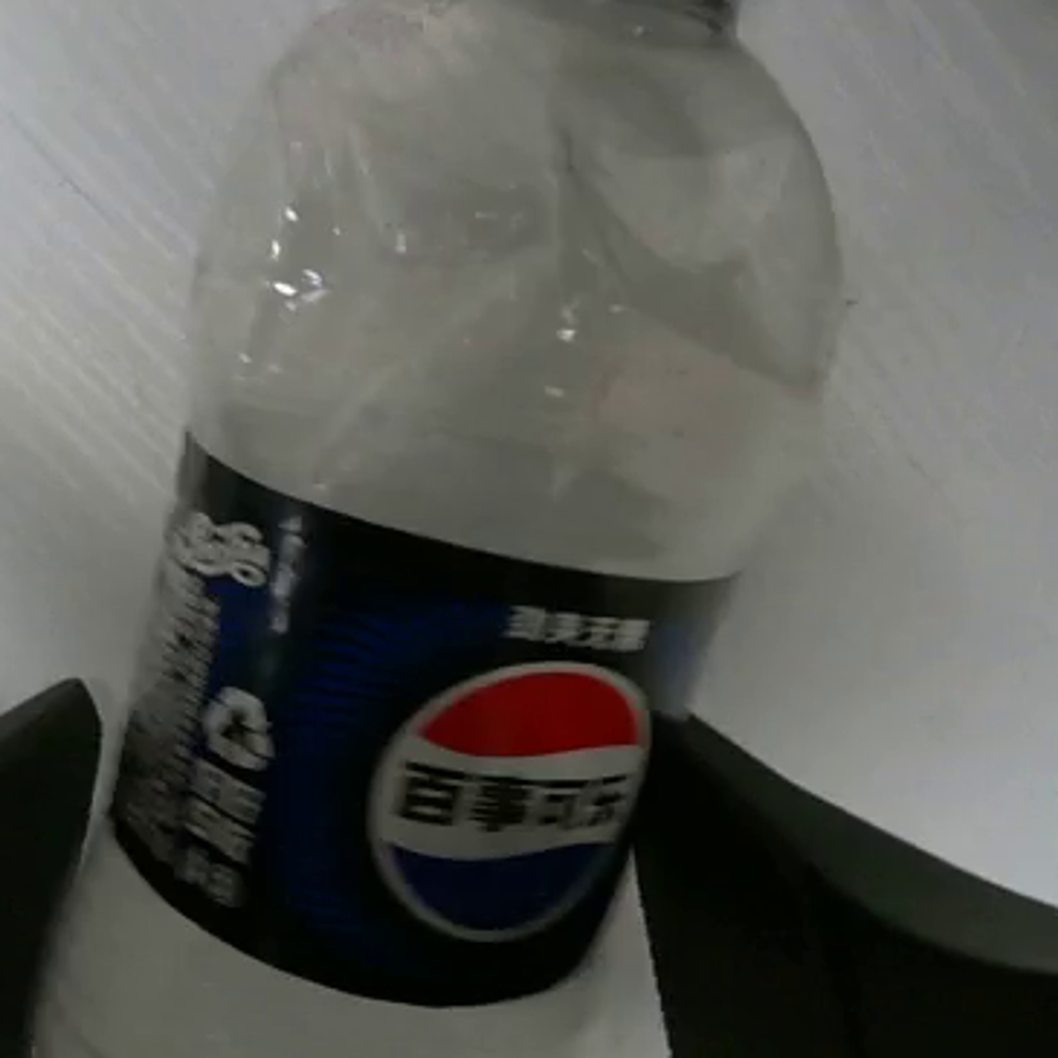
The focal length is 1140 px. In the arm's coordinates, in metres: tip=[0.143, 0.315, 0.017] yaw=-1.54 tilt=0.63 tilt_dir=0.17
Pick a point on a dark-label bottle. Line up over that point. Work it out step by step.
Dark-label bottle: at (421, 749)
Going straight down, the gripper lands at: (358, 714)
Gap right in the picture ≈ 0.013 m
Gap up in the picture ≈ 0.018 m (as if seen from straight overhead; perspective puts the point's pixel below the landing spot)
Picture right, in the arm's axes = (cos(yaw), sin(yaw)) = (cos(-1.54), sin(-1.54)) = (0.031, -1.000)
Picture up, in the arm's axes = (-sin(yaw), cos(yaw)) = (1.000, 0.031)
Move = gap right × picture right + gap up × picture up = 0.013 × (0.031, -1.000) + 0.018 × (1.000, 0.031) = (0.018, -0.012) m
Goal = tip + move = (0.143, 0.315) + (0.018, -0.012) = (0.161, 0.303) m
Distance to move = √(0.018² + (-0.012)²) = 0.022 m
Lined up before the move (within 0.02 m)? 0.022 ≥ 0.02, so no
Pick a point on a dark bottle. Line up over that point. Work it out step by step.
Dark bottle: at (494, 256)
Going straight down, the gripper lands at: (358, 714)
Gap right in the picture ≈ 0.018 m
Gap up in the picture ≈ 0.056 m
Picture right, in the arm's axes = (cos(yaw), sin(yaw)) = (cos(-1.54), sin(-1.54)) = (0.031, -1.000)
Picture up, in the arm's axes = (-sin(yaw), cos(yaw)) = (1.000, 0.031)
Move = gap right × picture right + gap up × picture up = 0.018 × (0.031, -1.000) + 0.056 × (1.000, 0.031) = (0.057, -0.016) m
Goal = tip + move = (0.143, 0.315) + (0.057, -0.016) = (0.200, 0.299) m
Distance to move = √(0.057² + (-0.016)²) = 0.059 m
Lined up before the move (within 0.02 m)? 0.059 ≥ 0.02, so no
